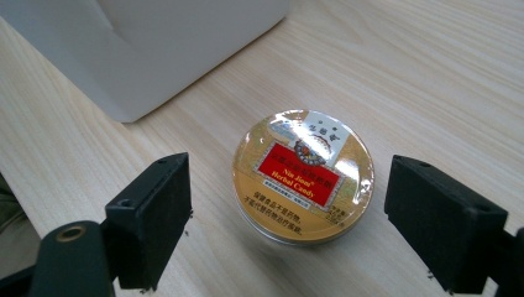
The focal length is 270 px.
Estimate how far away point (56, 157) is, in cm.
16.7
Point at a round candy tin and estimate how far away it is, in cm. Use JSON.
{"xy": [303, 165], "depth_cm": 13.2}
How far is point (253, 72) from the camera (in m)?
0.19
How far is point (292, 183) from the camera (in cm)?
12.7
